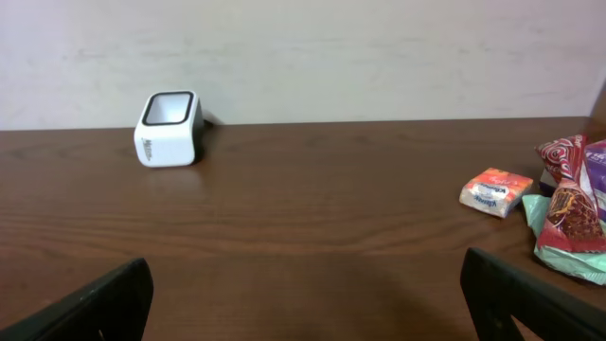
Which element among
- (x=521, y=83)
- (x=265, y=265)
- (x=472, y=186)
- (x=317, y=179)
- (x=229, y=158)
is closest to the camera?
(x=265, y=265)

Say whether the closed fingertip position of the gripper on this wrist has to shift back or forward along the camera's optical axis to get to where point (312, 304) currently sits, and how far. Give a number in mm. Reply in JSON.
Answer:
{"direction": "forward", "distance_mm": 176}

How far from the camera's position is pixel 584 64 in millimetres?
563

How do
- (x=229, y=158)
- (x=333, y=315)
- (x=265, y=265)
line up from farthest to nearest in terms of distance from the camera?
(x=229, y=158) → (x=265, y=265) → (x=333, y=315)

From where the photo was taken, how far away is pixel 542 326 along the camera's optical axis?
6.6cm

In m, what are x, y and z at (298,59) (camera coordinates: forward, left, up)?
(0.551, 0.003, 0.197)

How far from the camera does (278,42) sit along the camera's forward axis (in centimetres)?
53.6

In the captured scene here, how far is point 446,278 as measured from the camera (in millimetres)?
289

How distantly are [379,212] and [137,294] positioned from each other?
324 millimetres

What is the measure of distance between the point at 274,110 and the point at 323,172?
207 millimetres

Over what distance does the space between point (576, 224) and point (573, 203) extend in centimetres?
2.0

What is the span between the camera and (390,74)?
1.863 feet

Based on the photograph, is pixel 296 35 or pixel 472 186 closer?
pixel 472 186

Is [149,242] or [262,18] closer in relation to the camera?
[149,242]

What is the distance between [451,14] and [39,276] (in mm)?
674

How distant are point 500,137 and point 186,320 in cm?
55.8

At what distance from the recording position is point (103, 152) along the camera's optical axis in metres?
0.536

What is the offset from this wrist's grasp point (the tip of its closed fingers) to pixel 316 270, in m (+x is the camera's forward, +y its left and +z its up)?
(0.207, -0.017, -0.065)

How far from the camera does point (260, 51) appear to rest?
543 millimetres

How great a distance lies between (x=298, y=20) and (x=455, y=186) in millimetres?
363

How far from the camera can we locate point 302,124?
0.611 m

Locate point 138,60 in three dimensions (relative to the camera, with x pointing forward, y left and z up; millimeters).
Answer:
(552, 292, 197)

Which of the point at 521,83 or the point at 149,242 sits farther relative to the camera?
the point at 521,83

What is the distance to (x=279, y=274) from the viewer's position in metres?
0.300

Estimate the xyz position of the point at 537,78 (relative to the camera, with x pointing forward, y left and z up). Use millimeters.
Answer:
(574, -448, 172)

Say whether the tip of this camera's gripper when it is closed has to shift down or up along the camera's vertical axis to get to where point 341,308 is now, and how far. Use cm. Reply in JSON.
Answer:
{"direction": "down", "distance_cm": 8.6}

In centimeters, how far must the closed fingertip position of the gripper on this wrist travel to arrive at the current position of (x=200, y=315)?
21.1
